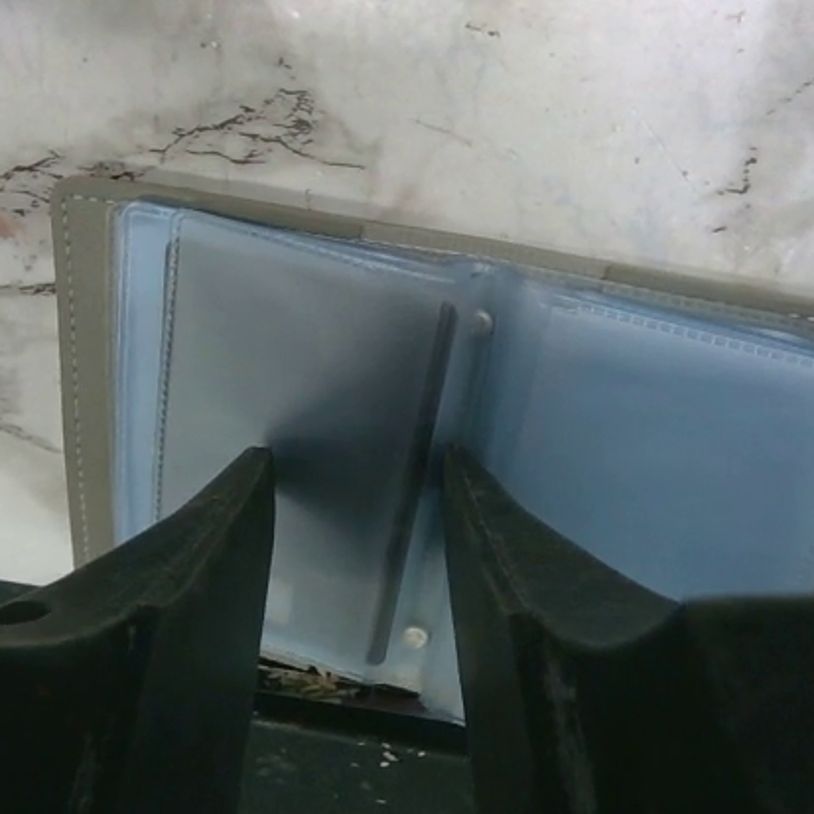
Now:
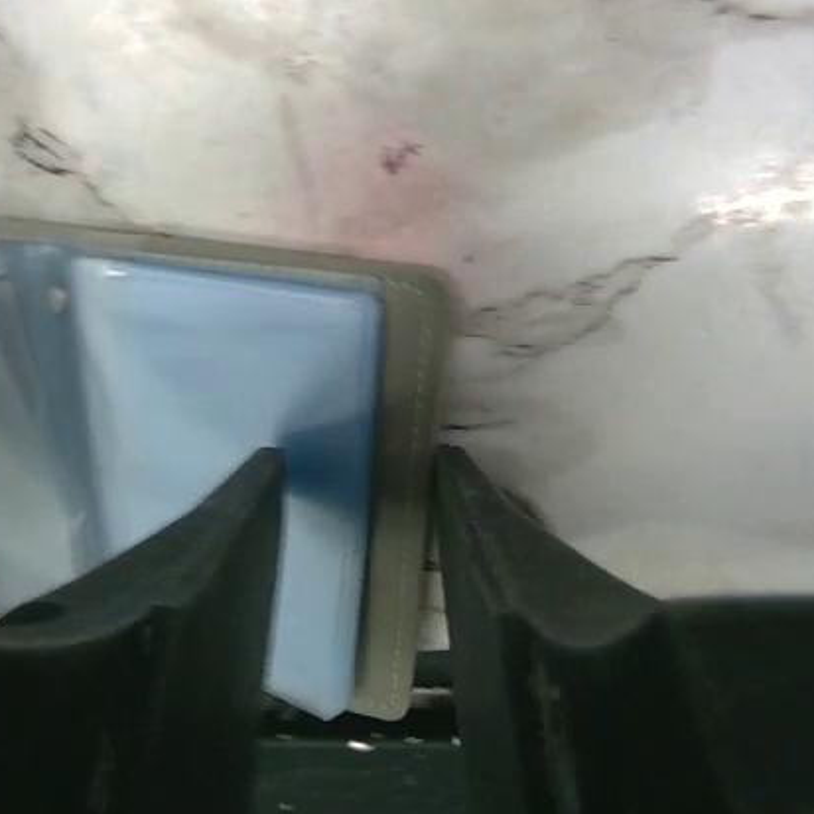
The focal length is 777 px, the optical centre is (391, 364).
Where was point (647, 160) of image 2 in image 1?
out of view
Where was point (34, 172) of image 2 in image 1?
out of view
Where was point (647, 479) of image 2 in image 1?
out of view
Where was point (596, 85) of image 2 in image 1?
out of view
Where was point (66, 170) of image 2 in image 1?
out of view
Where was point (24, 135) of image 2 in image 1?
out of view
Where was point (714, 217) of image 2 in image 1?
out of view
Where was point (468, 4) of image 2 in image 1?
out of view
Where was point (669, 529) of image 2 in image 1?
out of view
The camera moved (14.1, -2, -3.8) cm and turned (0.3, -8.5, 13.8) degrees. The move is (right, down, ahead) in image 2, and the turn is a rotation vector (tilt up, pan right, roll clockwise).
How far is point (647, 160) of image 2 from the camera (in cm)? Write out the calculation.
Same point in image 1: out of view, so can't triangulate
Depth: about 12.2 cm
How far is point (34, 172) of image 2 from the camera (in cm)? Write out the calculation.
Same point in image 1: out of view, so can't triangulate
Depth: about 14.8 cm
